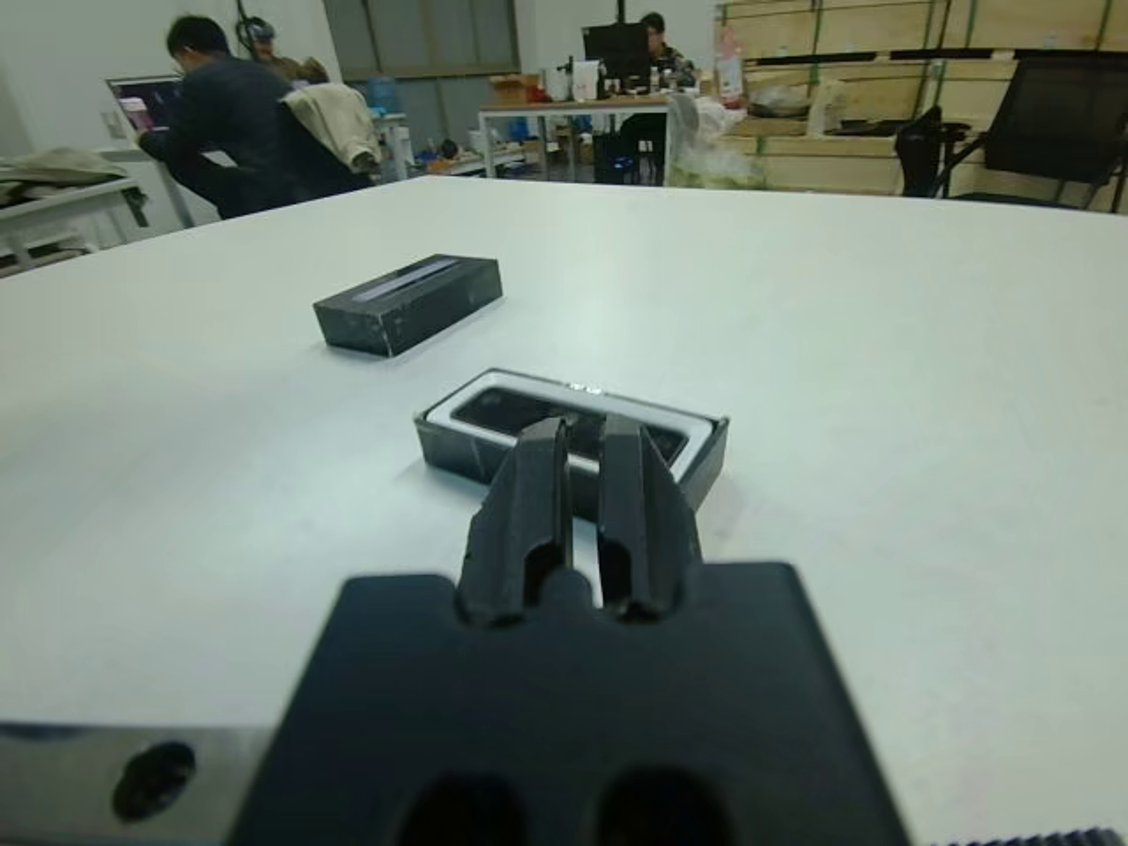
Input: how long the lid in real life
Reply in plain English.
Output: The length of the lid is about 123 mm.
